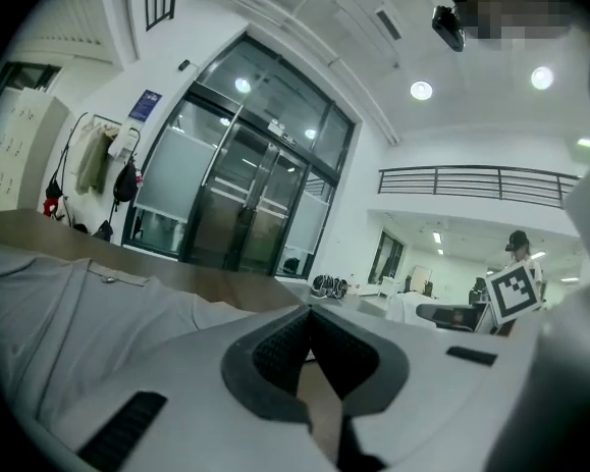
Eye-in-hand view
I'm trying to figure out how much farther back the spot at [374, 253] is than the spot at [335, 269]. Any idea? 0.87 metres
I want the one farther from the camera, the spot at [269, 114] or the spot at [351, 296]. the spot at [351, 296]
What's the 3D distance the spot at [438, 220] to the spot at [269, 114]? 4.42 metres
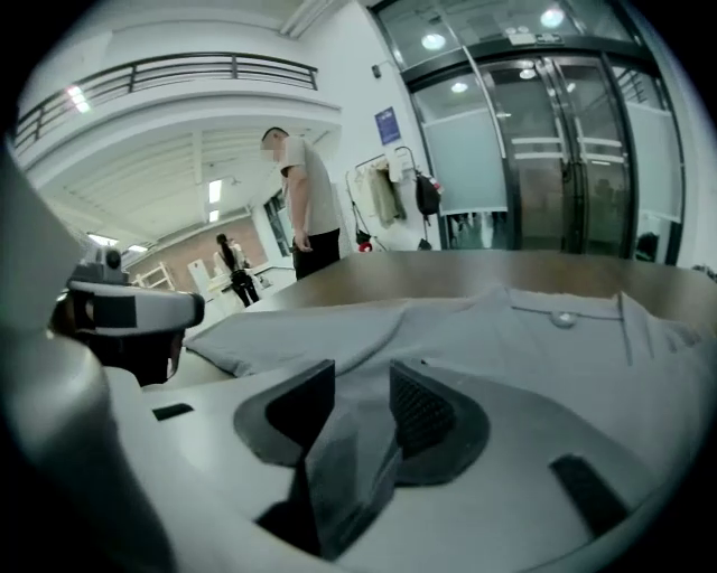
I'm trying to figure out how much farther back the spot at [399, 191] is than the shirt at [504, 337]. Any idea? 1.91 metres
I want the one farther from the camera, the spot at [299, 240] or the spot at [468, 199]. the spot at [468, 199]
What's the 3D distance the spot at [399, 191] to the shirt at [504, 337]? 2.30 metres
